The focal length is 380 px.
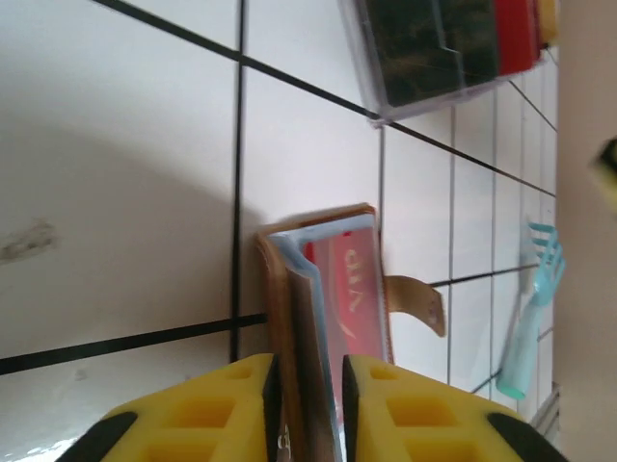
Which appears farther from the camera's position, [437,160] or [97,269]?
[437,160]

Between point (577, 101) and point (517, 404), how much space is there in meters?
0.475

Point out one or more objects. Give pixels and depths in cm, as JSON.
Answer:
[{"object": "card holder", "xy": [328, 279], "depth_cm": 16.6}]

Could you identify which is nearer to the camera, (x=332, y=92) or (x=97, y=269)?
(x=97, y=269)

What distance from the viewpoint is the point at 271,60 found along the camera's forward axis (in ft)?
0.509

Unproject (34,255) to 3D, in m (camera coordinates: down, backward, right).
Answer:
(0.006, -0.097, -0.070)

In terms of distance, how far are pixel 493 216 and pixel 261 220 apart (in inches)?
11.27

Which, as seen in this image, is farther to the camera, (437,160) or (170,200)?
(437,160)

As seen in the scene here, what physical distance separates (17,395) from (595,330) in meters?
0.710

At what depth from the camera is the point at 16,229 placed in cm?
9.4

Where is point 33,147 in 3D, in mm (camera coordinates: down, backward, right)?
(-22, -96, -70)

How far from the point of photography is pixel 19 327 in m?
0.095

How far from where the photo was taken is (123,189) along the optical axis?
4.45 inches

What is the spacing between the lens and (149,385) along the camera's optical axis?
11.9 cm

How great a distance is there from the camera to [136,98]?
11.5 centimetres

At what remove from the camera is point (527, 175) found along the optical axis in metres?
0.456

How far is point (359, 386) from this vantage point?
73 mm

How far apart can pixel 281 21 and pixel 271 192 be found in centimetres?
7.3
